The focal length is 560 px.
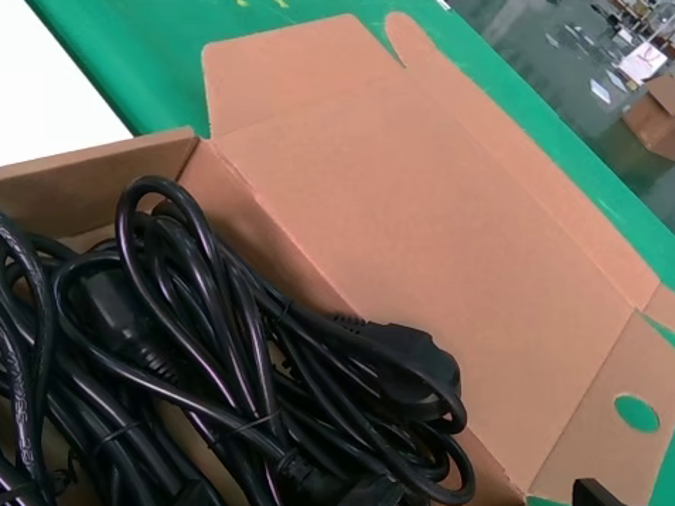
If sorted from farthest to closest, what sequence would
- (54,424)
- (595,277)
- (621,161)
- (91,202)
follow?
(621,161) > (595,277) > (91,202) > (54,424)

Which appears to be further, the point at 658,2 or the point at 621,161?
the point at 658,2

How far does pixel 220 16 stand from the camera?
1.443 ft

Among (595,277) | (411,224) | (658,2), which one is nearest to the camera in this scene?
(411,224)

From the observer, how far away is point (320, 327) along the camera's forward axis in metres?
0.230

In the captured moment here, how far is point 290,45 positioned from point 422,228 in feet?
0.449

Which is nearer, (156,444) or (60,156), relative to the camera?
(156,444)

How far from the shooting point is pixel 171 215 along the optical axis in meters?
0.237

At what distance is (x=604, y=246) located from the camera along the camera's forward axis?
0.365m

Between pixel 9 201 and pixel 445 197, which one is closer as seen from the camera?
pixel 9 201

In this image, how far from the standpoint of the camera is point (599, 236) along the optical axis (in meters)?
0.368

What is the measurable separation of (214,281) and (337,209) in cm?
10.6

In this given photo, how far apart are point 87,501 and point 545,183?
32.6 centimetres

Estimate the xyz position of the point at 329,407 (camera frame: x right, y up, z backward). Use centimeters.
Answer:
(-0.3, -6.1, -21.7)

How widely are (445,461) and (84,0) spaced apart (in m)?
0.348

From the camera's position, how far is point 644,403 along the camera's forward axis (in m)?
0.291

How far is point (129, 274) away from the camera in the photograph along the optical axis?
0.209 m

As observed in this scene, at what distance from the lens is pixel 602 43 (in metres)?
4.816

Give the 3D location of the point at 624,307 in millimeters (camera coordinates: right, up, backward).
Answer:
(181, -34, -339)

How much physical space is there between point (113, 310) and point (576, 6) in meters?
6.049

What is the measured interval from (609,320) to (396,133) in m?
0.174

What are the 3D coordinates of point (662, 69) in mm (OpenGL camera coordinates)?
(2551, 1437, -4262)

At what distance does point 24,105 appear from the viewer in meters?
0.300
